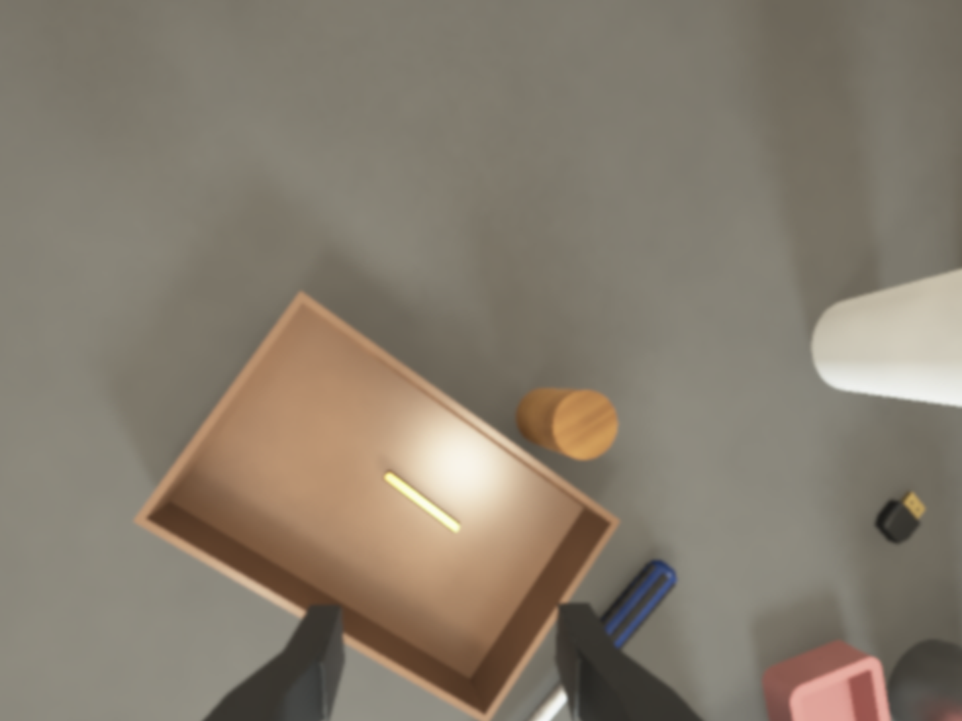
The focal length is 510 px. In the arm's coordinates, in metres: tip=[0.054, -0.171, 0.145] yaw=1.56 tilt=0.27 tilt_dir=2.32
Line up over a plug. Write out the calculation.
Plug: pixel (899, 517)
Going straight down, the gripper lands at: (411, 537)
Gap right in the image: about 0.272 m
Gap up in the image: about -0.007 m (as if seen from straight overhead; perspective puts the point's pixel above the landing spot)
Image right, in the arm's axes = (cos(yaw), sin(yaw)) = (cos(1.56), sin(1.56)) = (0.011, 1.000)
Image up, in the arm's axes = (-sin(yaw), cos(yaw)) = (-1.000, 0.011)
Move = gap right * image right + gap up * image up = 0.272 * (0.011, 1.000) + (-0.007) * (-1.000, 0.011) = (0.010, 0.272) m
Target = tip + move = (0.054, -0.171) + (0.010, 0.272) = (0.064, 0.101) m
Length of the move = sqrt(0.010^2 + 0.272^2) = 0.272 m
Lined up to begin with (within 0.02 m)? 0.272 >= 0.02, so no
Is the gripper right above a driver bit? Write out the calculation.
Driver bit: pixel (421, 501)
Going straight down, the gripper lands at: (411, 537)
Gap right in the image: about 0.005 m
Gap up in the image: about 0.018 m
Image right, in the arm's axes = (cos(yaw), sin(yaw)) = (cos(1.56), sin(1.56)) = (0.011, 1.000)
Image up, in the arm's axes = (-sin(yaw), cos(yaw)) = (-1.000, 0.011)
Move = gap right * image right + gap up * image up = 0.005 * (0.011, 1.000) + 0.018 * (-1.000, 0.011) = (-0.018, 0.005) m
Target = tip + move = (0.054, -0.171) + (-0.018, 0.005) = (0.036, -0.166) m
Length of the move = sqrt((-0.018)^2 + 0.005^2) = 0.019 m
Lined up (within 0.02 m)? 0.019 < 0.02, so yes
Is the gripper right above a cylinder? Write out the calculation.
Cylinder: pixel (568, 421)
Going straight down, the gripper lands at: (411, 537)
Gap right in the image: about 0.058 m
Gap up in the image: about 0.056 m
Image right, in the arm's axes = (cos(yaw), sin(yaw)) = (cos(1.56), sin(1.56)) = (0.011, 1.000)
Image up, in the arm's axes = (-sin(yaw), cos(yaw)) = (-1.000, 0.011)
Move = gap right * image right + gap up * image up = 0.058 * (0.011, 1.000) + 0.056 * (-1.000, 0.011) = (-0.055, 0.059) m
Target = tip + move = (0.054, -0.171) + (-0.055, 0.059) = (-0.001, -0.112) m
Length of the move = sqrt((-0.055)^2 + 0.059^2) = 0.081 m
Lined up (within 0.02 m)? 0.081 >= 0.02, so no
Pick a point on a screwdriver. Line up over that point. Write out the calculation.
Screwdriver: pixel (617, 626)
Going straight down, the gripper lands at: (411, 537)
Gap right in the image: about 0.099 m
Gap up in the image: about -0.047 m
Image right, in the arm's axes = (cos(yaw), sin(yaw)) = (cos(1.56), sin(1.56)) = (0.011, 1.000)
Image up, in the arm's axes = (-sin(yaw), cos(yaw)) = (-1.000, 0.011)
Move = gap right * image right + gap up * image up = 0.099 * (0.011, 1.000) + (-0.047) * (-1.000, 0.011) = (0.048, 0.098) m
Target = tip + move = (0.054, -0.171) + (0.048, 0.098) = (0.102, -0.073) m
Length of the move = sqrt(0.048^2 + 0.098^2) = 0.109 m
Lined up to begin with (within 0.02 m)? 0.109 >= 0.02, so no
